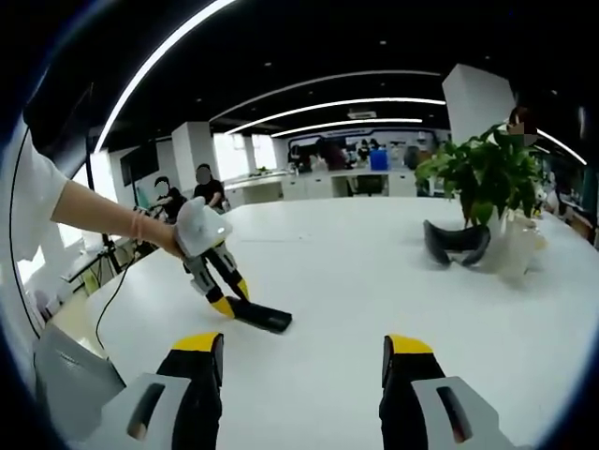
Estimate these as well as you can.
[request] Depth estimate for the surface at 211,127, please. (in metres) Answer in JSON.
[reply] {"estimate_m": 3.80}
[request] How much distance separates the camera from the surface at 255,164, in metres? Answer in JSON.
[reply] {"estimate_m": 4.80}
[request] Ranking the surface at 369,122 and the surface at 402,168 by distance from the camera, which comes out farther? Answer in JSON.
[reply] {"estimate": "surface at 369,122"}
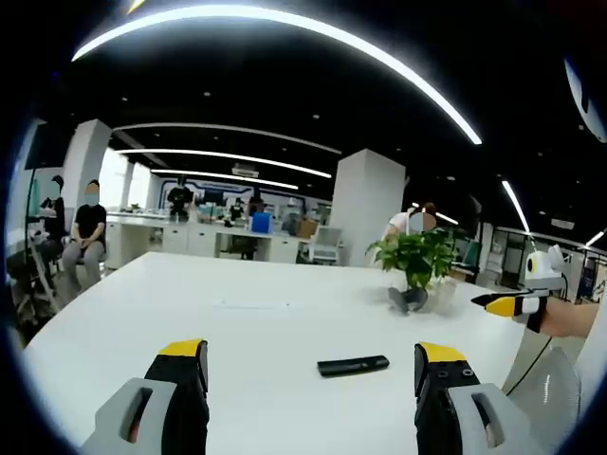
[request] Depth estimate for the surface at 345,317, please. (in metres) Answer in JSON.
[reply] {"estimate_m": 0.58}
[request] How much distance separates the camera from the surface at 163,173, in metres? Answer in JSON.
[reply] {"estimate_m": 3.87}
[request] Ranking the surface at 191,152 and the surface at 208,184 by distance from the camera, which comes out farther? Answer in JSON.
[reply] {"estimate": "surface at 208,184"}
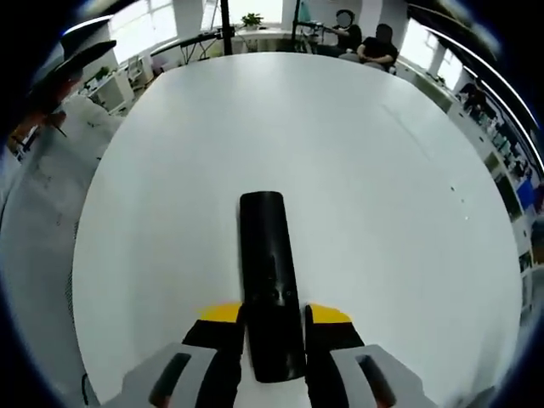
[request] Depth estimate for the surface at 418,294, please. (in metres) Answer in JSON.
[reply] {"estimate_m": 0.13}
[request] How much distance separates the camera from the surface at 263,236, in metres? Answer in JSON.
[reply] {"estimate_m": 0.13}
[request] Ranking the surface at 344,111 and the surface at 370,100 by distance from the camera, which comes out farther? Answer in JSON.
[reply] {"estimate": "surface at 370,100"}
